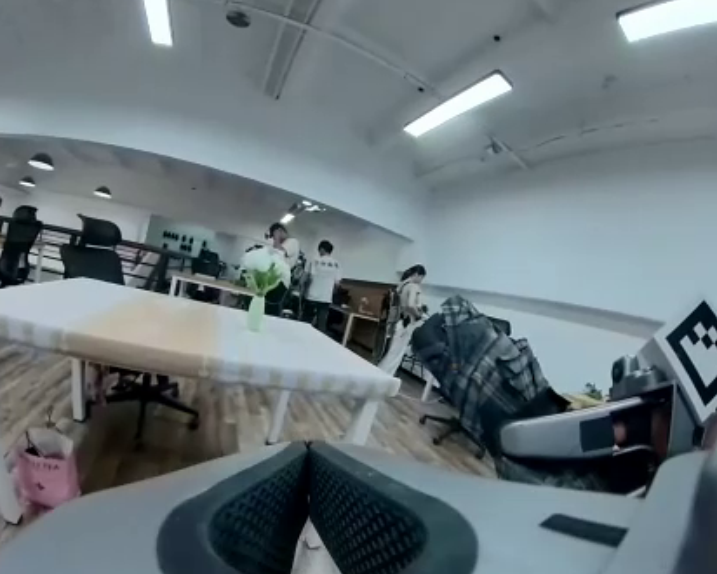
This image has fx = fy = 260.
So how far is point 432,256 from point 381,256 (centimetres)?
139.0 cm
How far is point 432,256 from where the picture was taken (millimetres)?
4865 mm
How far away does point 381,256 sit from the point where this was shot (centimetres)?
597.8 cm
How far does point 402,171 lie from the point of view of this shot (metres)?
4.890 m
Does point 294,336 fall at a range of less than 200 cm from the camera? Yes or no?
Yes
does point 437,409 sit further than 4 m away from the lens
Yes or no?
No
